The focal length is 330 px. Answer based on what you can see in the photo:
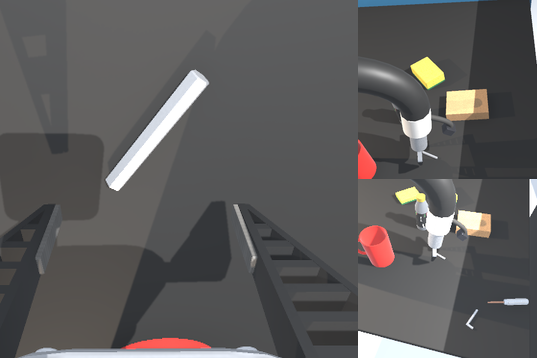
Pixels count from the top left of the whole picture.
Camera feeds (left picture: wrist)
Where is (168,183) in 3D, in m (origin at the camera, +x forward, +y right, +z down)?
(0.128, -0.004, 0.002)

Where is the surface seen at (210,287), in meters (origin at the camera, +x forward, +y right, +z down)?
(0.181, 0.017, 0.058)

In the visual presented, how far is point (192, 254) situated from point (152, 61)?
0.10m

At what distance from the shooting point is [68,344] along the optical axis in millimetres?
208

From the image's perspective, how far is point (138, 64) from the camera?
0.10 m

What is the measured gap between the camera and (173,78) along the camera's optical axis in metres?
0.10

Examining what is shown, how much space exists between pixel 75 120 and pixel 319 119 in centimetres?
8.2

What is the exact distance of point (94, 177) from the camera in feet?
0.40

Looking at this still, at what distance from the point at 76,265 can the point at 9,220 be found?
4.0 cm

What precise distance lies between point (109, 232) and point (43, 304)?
0.07 metres

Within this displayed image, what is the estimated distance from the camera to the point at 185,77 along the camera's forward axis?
3.98 inches

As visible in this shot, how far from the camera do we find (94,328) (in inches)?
7.77

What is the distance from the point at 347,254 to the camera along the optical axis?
0.572 ft

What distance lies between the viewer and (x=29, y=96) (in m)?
0.10

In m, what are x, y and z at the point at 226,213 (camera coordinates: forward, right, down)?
(0.143, 0.020, 0.015)

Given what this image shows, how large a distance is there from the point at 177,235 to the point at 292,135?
6.4 cm

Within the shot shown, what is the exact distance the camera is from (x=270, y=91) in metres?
0.11
